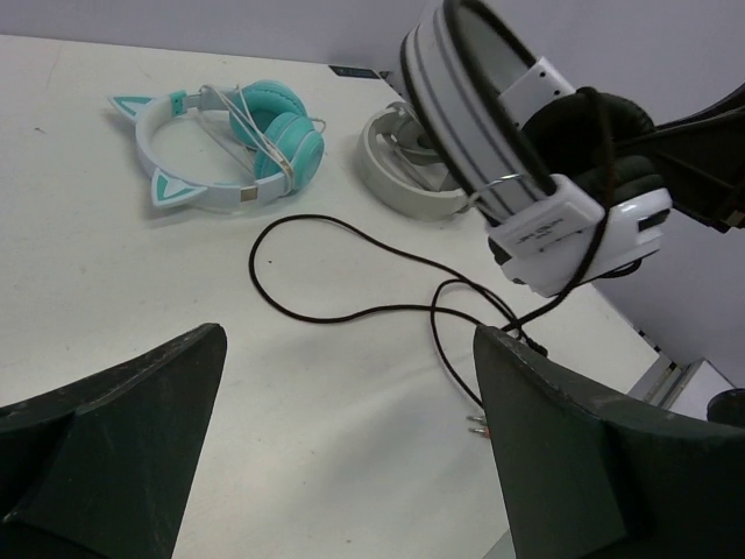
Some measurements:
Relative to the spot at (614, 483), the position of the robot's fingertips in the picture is higher.
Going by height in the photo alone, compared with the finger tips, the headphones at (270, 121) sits higher.
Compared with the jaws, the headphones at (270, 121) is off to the left.
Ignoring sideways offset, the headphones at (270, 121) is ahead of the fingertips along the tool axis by 39 cm.
